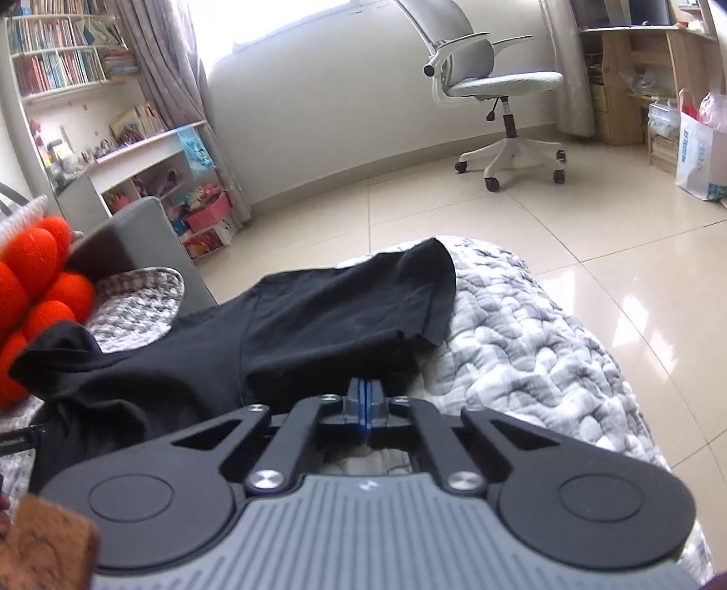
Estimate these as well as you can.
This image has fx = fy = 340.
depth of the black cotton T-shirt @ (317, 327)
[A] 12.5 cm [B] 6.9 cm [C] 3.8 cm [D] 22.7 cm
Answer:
D
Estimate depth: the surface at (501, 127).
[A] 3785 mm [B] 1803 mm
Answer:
B
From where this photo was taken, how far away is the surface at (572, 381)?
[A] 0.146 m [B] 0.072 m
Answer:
A
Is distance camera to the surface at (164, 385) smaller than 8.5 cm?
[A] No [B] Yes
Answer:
A
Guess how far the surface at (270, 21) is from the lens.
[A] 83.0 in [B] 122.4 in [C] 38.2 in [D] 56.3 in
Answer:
D
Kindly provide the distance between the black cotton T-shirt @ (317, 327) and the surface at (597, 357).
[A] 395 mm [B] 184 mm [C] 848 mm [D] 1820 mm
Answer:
B
